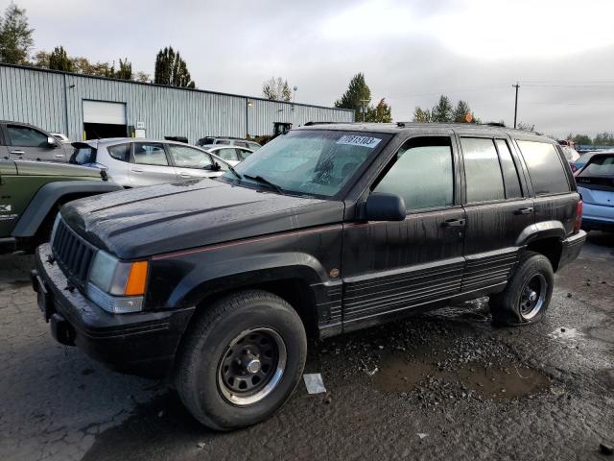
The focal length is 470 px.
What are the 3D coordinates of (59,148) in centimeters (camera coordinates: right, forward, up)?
(-599, 1152, 199)

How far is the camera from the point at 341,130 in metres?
3.68

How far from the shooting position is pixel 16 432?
2.66 m

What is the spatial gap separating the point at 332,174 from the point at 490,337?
7.31 feet

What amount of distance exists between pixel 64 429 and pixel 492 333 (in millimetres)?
3493

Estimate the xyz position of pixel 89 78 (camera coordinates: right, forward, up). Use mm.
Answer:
(-11902, 26000, 8329)

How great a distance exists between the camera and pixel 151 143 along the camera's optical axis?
9008 mm

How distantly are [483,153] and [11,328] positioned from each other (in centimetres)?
423

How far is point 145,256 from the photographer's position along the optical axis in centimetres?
237

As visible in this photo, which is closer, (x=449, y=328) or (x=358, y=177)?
(x=358, y=177)

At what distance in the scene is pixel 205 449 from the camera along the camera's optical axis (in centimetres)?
258

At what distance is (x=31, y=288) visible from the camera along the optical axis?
5.05 meters

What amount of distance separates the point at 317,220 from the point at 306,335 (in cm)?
77

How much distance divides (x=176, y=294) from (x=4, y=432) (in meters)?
1.33

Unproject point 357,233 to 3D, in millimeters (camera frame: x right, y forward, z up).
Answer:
(320, 3016, -21)

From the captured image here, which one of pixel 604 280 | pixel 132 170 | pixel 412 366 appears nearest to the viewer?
pixel 412 366

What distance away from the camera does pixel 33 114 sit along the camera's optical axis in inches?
958

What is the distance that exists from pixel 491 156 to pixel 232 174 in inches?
85.8

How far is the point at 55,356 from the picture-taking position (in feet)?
11.7

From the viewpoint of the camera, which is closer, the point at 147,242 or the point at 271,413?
the point at 147,242

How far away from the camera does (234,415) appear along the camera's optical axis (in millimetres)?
2680

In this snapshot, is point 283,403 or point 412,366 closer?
point 283,403

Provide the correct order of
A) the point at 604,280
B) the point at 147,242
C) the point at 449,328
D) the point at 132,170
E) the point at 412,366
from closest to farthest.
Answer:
the point at 147,242 → the point at 412,366 → the point at 449,328 → the point at 604,280 → the point at 132,170
